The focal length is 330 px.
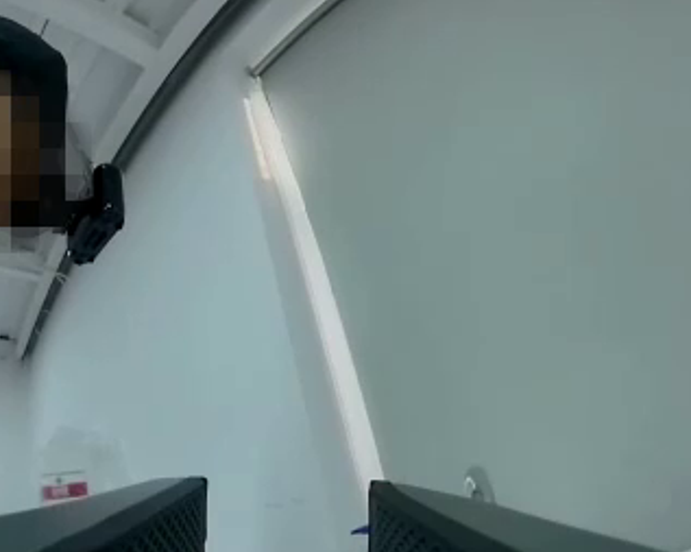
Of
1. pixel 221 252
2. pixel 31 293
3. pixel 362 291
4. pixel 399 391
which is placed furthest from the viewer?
pixel 31 293

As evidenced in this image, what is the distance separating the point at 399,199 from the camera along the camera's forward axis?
77.2 cm

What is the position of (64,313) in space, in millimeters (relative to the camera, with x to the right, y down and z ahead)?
(-2021, 207, 1859)

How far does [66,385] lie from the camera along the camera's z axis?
1.50 metres

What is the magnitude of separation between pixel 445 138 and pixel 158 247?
102.2 cm

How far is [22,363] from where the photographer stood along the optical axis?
8.650 ft

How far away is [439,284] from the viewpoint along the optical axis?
0.66 meters

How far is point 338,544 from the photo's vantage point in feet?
1.51

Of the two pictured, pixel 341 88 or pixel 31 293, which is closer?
pixel 341 88

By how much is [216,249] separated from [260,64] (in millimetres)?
963

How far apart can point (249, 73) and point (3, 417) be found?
404.7 centimetres

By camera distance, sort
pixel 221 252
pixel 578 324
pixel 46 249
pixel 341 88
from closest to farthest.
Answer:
pixel 578 324 < pixel 221 252 < pixel 341 88 < pixel 46 249

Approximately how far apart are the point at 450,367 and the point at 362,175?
0.52 meters

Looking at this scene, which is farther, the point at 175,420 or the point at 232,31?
the point at 232,31

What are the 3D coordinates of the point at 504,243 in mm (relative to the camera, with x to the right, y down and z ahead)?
(301, -66, 615)

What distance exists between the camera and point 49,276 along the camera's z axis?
197.8cm

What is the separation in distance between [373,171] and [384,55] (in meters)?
0.43

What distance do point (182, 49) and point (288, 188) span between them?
985 mm

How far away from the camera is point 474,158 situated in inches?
27.58

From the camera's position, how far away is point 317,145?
0.99 m

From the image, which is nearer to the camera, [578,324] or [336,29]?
[578,324]

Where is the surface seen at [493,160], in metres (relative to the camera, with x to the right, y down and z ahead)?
(0.311, -0.244, 0.675)

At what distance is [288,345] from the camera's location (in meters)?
0.65
